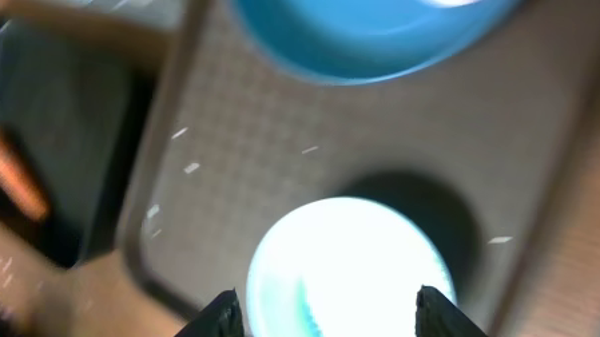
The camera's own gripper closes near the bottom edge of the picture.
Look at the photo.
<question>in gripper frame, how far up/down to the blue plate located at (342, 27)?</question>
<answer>3.5 centimeters up</answer>
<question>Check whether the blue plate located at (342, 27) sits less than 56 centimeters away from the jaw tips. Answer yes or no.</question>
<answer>yes</answer>
